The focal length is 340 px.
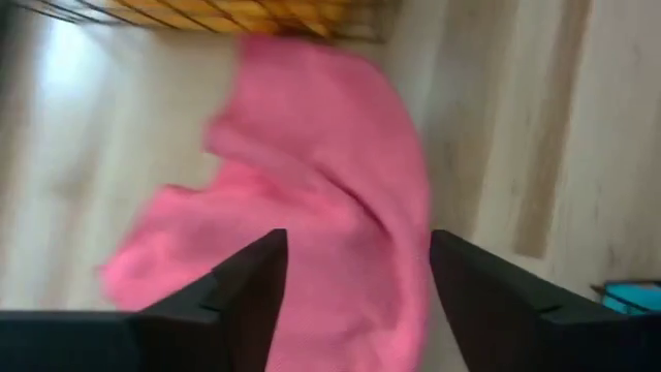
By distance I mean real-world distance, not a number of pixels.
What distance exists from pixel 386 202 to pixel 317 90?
0.292ft

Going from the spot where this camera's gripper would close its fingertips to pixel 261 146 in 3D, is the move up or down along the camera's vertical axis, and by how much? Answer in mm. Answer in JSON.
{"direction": "up", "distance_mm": 48}

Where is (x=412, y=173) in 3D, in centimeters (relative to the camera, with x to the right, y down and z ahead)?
(5.1, -1.0, 21.3)

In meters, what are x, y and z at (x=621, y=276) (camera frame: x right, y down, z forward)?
(0.174, 0.053, 0.199)

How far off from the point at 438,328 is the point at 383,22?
8.04 inches

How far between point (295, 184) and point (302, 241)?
0.037 metres

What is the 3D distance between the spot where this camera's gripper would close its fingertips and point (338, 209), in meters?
0.104

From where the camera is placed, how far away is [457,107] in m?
0.216

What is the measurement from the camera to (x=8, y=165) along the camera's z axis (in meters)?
0.249

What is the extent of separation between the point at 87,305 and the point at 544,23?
36.8 cm

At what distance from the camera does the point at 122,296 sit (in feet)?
0.710

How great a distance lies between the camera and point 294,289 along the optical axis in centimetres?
21.6

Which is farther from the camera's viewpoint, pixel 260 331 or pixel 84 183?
pixel 84 183

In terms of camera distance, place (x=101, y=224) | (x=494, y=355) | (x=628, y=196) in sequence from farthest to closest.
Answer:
(x=101, y=224), (x=628, y=196), (x=494, y=355)

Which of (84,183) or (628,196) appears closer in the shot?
(628,196)

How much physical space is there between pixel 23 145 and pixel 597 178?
0.400m

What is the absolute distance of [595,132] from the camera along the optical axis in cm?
20.5

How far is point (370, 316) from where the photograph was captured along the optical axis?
212 millimetres

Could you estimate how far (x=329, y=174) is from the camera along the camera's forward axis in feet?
0.714

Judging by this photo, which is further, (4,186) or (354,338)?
(4,186)

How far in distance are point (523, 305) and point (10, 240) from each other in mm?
331

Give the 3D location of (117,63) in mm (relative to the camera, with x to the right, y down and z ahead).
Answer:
(-162, -94, 249)

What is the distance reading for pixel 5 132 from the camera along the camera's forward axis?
0.828 feet

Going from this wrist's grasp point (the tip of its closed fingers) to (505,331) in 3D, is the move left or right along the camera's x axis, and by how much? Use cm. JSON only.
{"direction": "right", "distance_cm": 2.6}

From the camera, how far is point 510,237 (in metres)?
0.208

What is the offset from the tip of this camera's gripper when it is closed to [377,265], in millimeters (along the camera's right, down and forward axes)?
(18, 30, 104)

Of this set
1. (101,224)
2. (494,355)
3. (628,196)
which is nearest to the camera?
(494,355)
